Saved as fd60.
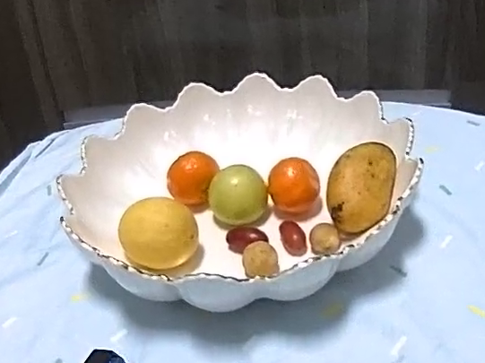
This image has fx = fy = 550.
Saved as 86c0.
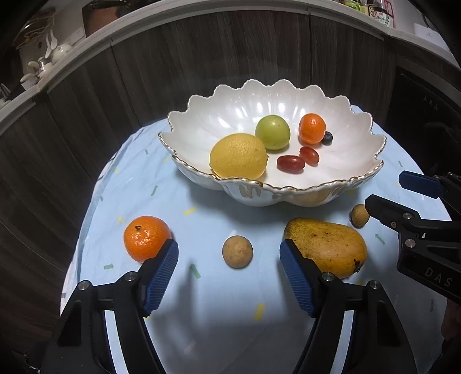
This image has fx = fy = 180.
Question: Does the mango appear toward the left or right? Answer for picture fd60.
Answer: right

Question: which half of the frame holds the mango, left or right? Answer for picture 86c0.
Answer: right

